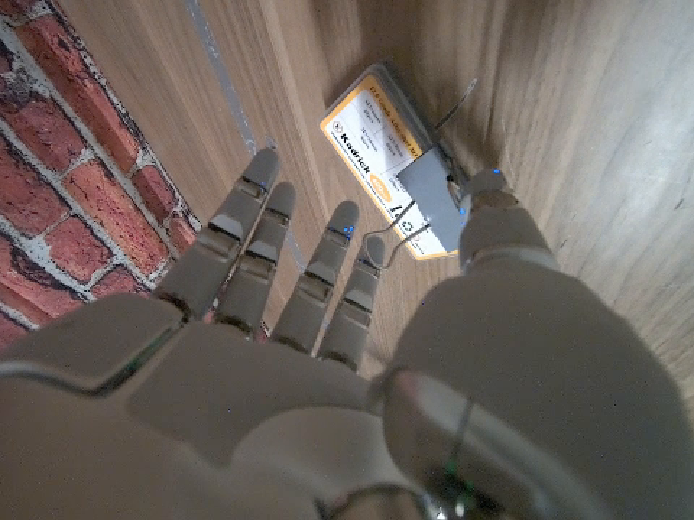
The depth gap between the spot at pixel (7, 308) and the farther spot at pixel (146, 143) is 0.120 meters.
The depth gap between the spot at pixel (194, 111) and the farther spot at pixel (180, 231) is 0.210 meters.
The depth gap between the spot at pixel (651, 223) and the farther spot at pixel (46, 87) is 0.170 meters.
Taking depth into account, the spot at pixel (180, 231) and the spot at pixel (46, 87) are 0.252 meters apart.
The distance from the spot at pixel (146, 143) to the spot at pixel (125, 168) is 0.050 meters.
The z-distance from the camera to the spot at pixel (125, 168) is 0.442 meters.
